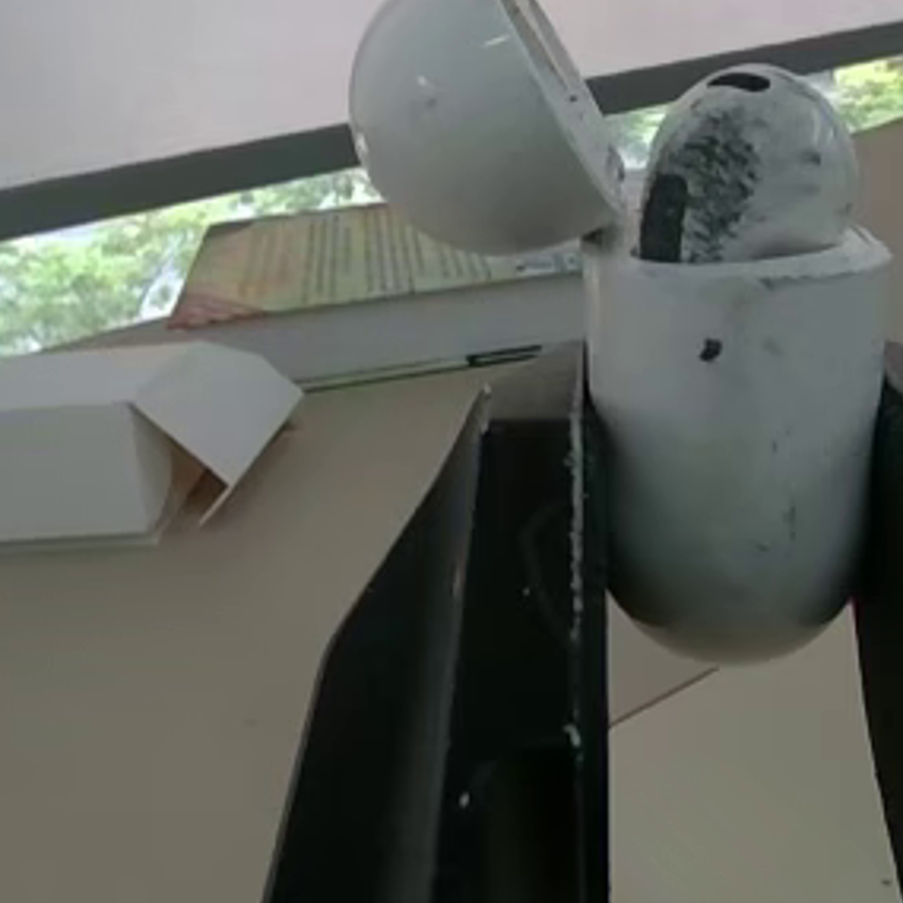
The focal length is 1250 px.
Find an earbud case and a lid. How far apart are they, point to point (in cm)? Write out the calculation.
Earbud case: pixel (733, 413), depth ≈ 7.7 cm
Lid: pixel (476, 96), depth ≈ 7.9 cm
Difference in the image plane ≈ 2.6 cm
Depth difference = 7.9 − 7.7 = 0.2 cm
Total distance = √(difference in the image plane² + depth difference²) = √(2.6² + 0.2²) = 2.6 cm
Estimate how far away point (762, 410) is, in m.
0.077
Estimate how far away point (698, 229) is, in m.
0.081
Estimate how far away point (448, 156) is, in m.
0.081
